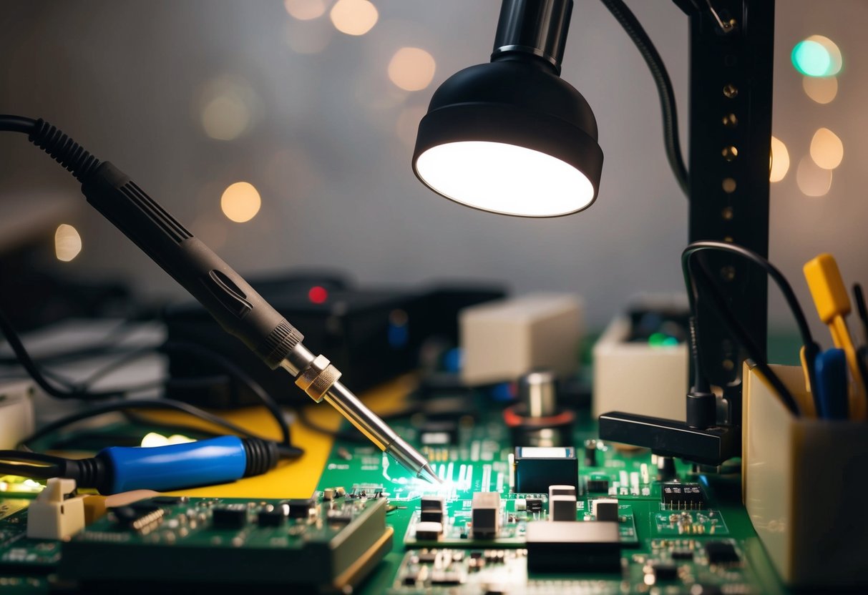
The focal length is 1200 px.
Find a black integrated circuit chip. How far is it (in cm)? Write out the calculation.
Pixel: (573, 546)
Endpoints: (527, 546), (620, 548)
Span in the image = sqrt((620 - 527)^2 + (548 - 546)^2) = 93 px
Physical span ≈ 3.6 cm
Depth = focal length * physical span / span in the image = 1200 * 3.6 / 93 = 46.5 cm
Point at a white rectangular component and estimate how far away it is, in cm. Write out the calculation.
Pixel: (520, 337)
Endpoints: (463, 351), (582, 321)
Span in the image = sqrt((582 - 463)^2 + (351 - 321)^2) = 123 px
Physical span ≈ 7.9 cm
Depth = focal length * physical span / span in the image = 1200 * 7.9 / 123 = 77.1 cm
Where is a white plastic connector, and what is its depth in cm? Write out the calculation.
Pixel: (56, 512)
Endpoints: (37, 538), (74, 480)
Span in the image = sqrt((74 - 37)^2 + (538 - 480)^2) = 69 px
Physical span ≈ 2.8 cm
Depth = focal length * physical span / span in the image = 1200 * 2.8 / 69 = 48.7 cm
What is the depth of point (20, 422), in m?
0.617
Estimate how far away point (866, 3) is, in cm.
83.6
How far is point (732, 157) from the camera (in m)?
0.566
